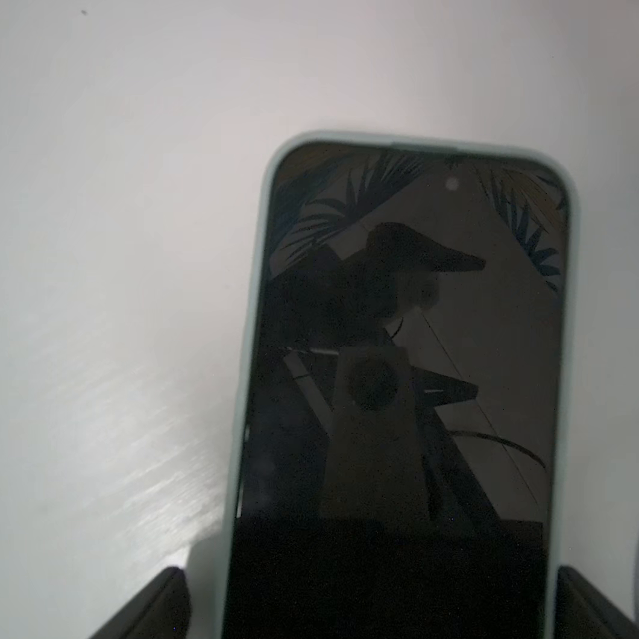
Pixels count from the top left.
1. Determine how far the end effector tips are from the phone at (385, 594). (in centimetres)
About 0.6 centimetres.
